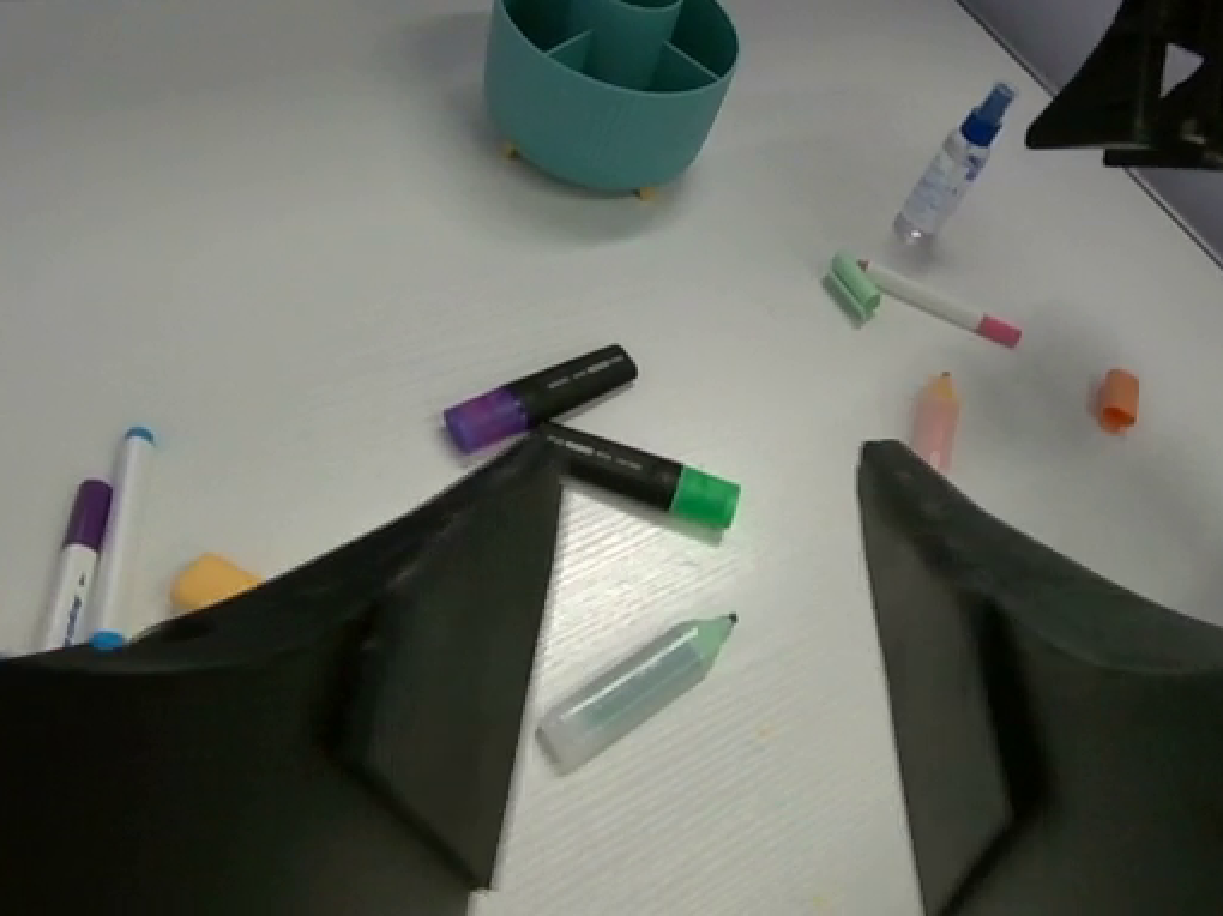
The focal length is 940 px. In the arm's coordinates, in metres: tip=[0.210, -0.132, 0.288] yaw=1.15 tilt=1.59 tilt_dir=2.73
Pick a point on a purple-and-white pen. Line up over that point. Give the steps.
Purple-and-white pen: pixel (94, 497)
Where the gripper would land: (490, 851)
Gap right in the picture: about -0.179 m
Gap up in the picture: about 0.115 m
Picture right, in the arm's axes = (cos(yaw), sin(yaw)) = (cos(1.15), sin(1.15)) = (0.408, 0.913)
Picture up, in the arm's axes = (-sin(yaw), cos(yaw)) = (-0.913, 0.408)
Move = gap right * picture right + gap up * picture up = -0.179 * (0.408, 0.913) + 0.115 * (-0.913, 0.408) = (-0.178, -0.117) m
Target = tip + move = (0.210, -0.132) + (-0.178, -0.117) = (0.032, -0.249) m
Length of the move = sqrt((-0.178)^2 + (-0.117)^2) = 0.213 m
Lined up already (within 0.02 m)? 0.213 >= 0.02, so no
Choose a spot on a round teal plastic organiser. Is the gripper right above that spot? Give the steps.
Round teal plastic organiser: pixel (610, 53)
Where the gripper would land: (490, 851)
Gap right in the picture: about -0.009 m (measured parallel to the ground, though from here the point appears right of the landing spot)
Gap up in the picture: about 0.397 m
Picture right, in the arm's axes = (cos(yaw), sin(yaw)) = (cos(1.15), sin(1.15)) = (0.408, 0.913)
Picture up, in the arm's axes = (-sin(yaw), cos(yaw)) = (-0.913, 0.408)
Move = gap right * picture right + gap up * picture up = -0.009 * (0.408, 0.913) + 0.397 * (-0.913, 0.408) = (-0.366, 0.154) m
Target = tip + move = (0.210, -0.132) + (-0.366, 0.154) = (-0.156, 0.022) m
Length of the move = sqrt((-0.366)^2 + 0.154^2) = 0.397 m
Lined up (within 0.02 m)? 0.397 >= 0.02, so no
